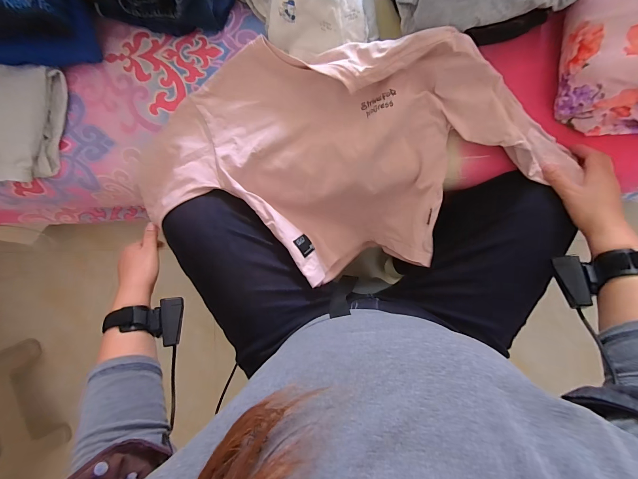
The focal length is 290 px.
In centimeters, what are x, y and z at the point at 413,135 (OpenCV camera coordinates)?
(15.2, -16.8, 47.5)

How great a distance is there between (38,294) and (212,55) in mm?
1014

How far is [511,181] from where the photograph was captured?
46.2 cm

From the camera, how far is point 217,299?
0.49m

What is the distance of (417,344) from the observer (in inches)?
9.92

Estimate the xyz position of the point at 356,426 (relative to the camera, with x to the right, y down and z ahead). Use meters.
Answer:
(0.026, 0.129, 0.204)

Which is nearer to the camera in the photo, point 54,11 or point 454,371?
point 454,371

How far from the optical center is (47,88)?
1.568 feet

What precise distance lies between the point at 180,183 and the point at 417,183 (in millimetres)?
384

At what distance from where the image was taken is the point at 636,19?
13.73 inches

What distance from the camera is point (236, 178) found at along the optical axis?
48.1 cm

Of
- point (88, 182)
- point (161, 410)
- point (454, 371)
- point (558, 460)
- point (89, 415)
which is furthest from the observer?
point (88, 182)

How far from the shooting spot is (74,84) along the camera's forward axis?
490mm

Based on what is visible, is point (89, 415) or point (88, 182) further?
point (88, 182)

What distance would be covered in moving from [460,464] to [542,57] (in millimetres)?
577

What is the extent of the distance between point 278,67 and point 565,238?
1.679 feet

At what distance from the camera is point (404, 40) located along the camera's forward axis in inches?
15.31

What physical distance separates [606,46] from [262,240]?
528 millimetres

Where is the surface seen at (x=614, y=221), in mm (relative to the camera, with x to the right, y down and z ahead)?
(378, -23, 376)

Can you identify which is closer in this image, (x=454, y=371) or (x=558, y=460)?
(x=558, y=460)

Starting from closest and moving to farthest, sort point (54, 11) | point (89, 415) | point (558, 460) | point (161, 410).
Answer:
point (558, 460), point (89, 415), point (161, 410), point (54, 11)

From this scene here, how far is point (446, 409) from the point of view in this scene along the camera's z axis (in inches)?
8.22

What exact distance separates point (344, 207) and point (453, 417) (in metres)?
0.44
